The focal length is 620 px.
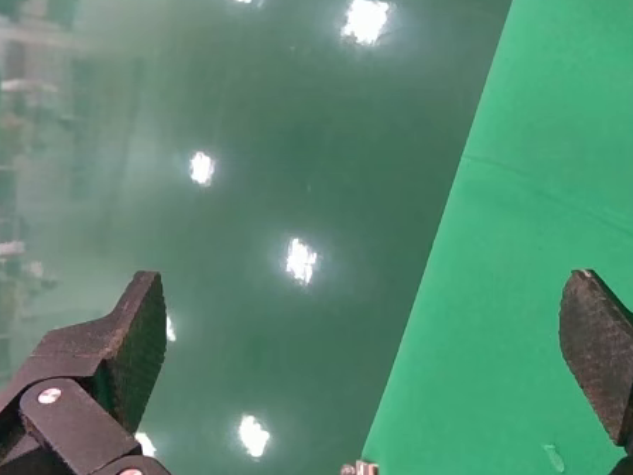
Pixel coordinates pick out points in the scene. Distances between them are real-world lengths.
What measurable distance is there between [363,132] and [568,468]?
23.0cm

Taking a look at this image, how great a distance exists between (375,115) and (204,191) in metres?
0.226

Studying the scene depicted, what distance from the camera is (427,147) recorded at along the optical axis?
362 millimetres

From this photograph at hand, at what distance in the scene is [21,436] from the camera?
104 millimetres

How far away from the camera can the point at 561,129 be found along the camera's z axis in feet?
0.983

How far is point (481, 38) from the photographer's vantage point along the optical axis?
328mm

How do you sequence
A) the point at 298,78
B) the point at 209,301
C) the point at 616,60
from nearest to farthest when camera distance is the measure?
the point at 616,60 → the point at 298,78 → the point at 209,301

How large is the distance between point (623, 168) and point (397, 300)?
0.161m

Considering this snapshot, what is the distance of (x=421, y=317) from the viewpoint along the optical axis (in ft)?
1.241

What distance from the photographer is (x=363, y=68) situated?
1.293 ft

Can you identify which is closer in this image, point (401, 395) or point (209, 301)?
point (401, 395)

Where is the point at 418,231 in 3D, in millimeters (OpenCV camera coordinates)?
(62, -4, 373)

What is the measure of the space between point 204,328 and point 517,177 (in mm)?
362

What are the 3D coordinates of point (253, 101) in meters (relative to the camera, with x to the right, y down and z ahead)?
(-0.049, -0.108, 0.491)

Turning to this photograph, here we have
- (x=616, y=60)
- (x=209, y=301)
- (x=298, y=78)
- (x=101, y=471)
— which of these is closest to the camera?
(x=101, y=471)

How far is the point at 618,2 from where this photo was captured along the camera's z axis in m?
0.274

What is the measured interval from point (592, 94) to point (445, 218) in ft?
0.345

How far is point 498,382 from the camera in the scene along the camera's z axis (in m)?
0.340

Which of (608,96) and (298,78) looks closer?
(608,96)

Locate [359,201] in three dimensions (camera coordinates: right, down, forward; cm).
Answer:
(2.9, -2.4, 40.9)

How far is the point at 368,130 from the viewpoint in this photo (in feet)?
1.303

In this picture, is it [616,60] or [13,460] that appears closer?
[13,460]

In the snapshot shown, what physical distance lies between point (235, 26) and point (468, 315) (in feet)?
0.996
